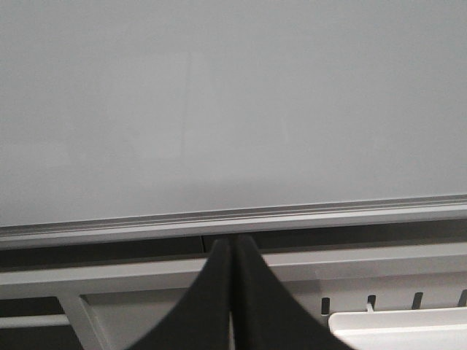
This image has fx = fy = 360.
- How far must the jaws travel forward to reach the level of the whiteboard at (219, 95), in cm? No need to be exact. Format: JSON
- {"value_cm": 13}
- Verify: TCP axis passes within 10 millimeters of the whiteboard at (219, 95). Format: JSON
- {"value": false}
